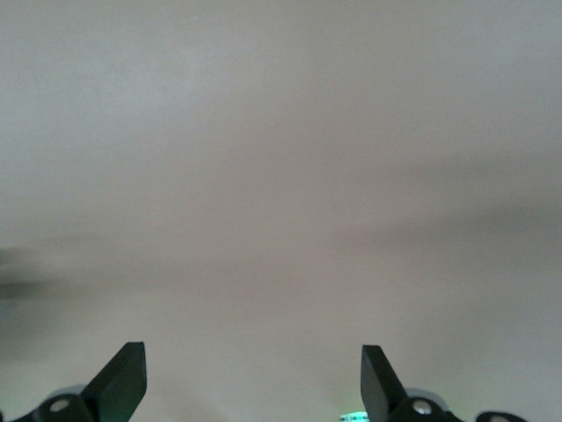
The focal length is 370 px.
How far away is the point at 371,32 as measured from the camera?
0.477 metres

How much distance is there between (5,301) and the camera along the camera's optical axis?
0.645 metres

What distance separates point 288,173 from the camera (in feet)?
1.771

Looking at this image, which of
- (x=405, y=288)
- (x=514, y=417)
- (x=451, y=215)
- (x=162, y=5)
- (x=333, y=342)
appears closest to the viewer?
(x=514, y=417)

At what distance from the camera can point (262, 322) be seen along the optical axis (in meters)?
0.618

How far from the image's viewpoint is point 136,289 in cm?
61.8

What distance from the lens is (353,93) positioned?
1.642ft

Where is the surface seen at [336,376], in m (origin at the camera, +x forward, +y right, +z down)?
(0.639, 0.099, 0.291)

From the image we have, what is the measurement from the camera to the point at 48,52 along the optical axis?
20.25 inches

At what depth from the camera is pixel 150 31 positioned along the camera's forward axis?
0.496m

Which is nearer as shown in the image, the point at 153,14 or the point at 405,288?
the point at 153,14

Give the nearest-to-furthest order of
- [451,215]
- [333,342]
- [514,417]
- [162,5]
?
[514,417] → [162,5] → [451,215] → [333,342]

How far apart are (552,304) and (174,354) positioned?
0.632 m

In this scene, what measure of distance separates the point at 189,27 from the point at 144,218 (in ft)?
0.943

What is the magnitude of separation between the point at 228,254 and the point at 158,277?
5.07 inches

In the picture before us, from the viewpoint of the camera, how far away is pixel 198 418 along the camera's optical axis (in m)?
0.692

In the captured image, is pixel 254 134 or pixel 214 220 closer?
pixel 254 134

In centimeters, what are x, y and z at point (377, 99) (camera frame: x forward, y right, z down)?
(50.0, 13.1, -15.2)

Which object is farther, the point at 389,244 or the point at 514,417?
the point at 389,244

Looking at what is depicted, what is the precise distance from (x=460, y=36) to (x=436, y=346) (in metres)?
0.472

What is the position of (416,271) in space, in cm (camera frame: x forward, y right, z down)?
(57.0, 21.2, 9.5)

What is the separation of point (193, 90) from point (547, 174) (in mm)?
511

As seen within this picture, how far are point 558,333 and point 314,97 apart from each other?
541 millimetres
